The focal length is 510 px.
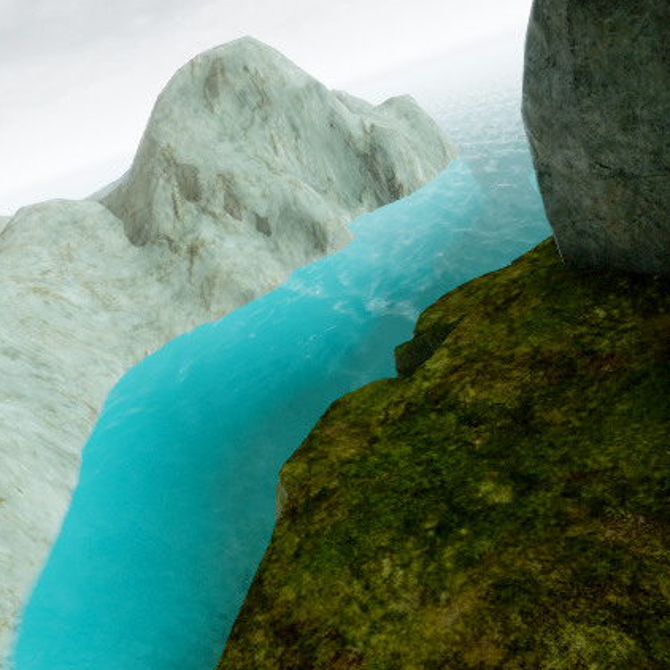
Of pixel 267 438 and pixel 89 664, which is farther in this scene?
pixel 267 438

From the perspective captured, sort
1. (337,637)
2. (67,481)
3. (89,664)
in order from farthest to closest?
(67,481), (89,664), (337,637)

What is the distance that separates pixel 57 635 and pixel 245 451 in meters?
10.8

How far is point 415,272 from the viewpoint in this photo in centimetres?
3258

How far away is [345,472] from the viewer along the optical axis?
182 inches

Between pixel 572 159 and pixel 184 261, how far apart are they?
81.6 feet

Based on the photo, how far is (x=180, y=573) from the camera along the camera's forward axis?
16867 millimetres

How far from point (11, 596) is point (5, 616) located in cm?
48

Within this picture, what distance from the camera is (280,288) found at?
27.0 metres

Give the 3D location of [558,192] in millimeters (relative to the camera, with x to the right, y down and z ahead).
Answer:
(2231, -1450, 5061)

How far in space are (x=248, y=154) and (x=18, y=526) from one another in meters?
23.3

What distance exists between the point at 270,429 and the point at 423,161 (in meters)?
24.1

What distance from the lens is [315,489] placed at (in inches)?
181

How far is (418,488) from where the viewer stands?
13.3ft

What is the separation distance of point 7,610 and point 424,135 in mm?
38060

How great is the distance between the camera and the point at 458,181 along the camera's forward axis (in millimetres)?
40532

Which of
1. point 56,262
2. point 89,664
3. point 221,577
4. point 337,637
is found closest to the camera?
point 337,637

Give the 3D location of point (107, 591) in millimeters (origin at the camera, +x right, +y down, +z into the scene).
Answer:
(-6322, 6942, 14801)

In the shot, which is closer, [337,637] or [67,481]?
[337,637]

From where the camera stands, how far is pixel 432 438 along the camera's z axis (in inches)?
177

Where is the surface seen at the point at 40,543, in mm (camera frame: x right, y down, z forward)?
(-8018, 5552, 14290)

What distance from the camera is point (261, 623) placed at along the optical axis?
352 cm
